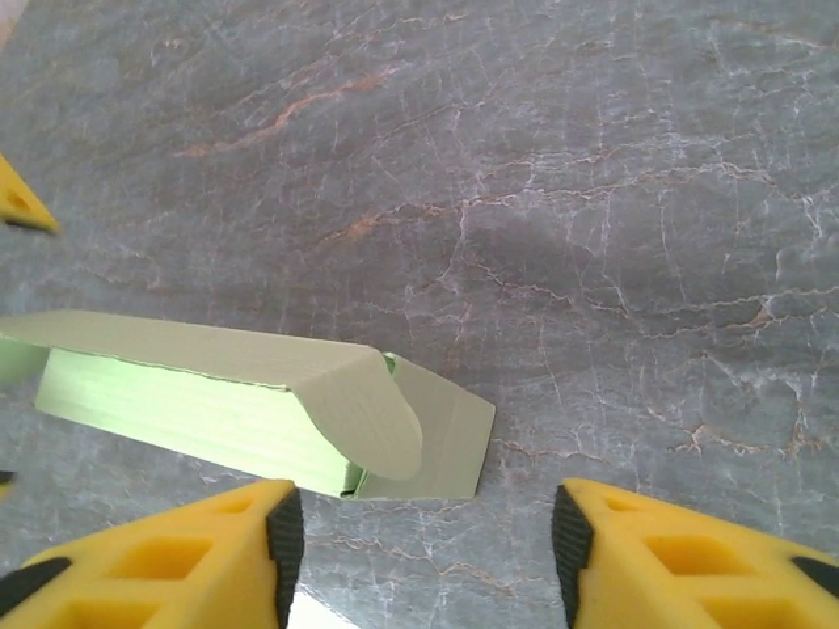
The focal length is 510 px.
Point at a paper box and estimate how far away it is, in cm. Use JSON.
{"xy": [348, 419], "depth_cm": 11.5}
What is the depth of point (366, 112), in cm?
31.1
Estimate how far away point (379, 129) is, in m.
0.303
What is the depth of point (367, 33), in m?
0.332
